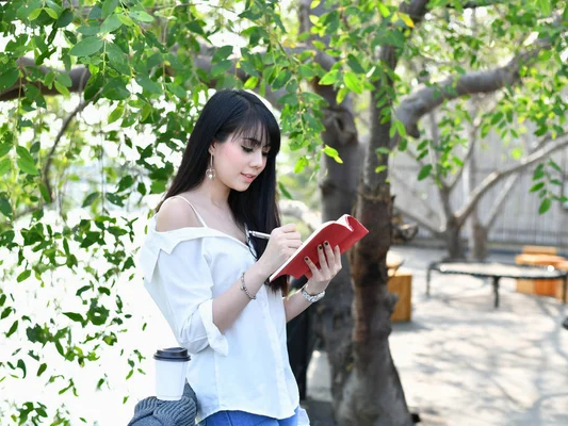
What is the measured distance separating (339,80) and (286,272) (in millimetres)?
1520

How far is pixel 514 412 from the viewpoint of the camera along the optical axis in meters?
6.36

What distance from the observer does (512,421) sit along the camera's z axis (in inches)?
242

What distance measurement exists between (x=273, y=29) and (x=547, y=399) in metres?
4.60

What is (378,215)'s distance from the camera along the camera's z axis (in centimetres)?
501

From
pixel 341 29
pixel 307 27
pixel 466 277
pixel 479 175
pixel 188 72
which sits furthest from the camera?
pixel 479 175

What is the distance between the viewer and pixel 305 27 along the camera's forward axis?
5.57 m

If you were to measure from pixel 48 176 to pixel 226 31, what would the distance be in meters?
1.75

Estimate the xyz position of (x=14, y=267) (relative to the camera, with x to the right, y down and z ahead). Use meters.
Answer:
(-1.38, 0.28, 4.23)

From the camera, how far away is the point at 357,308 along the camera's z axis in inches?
213

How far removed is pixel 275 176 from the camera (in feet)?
7.62

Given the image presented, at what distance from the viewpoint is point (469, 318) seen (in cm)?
1042

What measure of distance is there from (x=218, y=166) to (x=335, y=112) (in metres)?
3.56

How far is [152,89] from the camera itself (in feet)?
7.36

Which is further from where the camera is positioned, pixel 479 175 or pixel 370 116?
pixel 479 175

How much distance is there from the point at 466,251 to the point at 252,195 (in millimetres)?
17971

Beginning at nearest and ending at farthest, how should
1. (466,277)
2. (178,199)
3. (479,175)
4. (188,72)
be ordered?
(178,199) < (188,72) < (466,277) < (479,175)

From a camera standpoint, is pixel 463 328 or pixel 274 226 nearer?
pixel 274 226

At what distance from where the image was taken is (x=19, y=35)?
2.56m

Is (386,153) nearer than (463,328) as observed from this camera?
Yes

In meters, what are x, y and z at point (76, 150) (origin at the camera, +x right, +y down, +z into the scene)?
(-1.03, -0.31, 4.10)

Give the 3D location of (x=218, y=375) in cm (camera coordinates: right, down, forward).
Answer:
(-17, 42, 212)

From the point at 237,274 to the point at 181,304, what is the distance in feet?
0.59
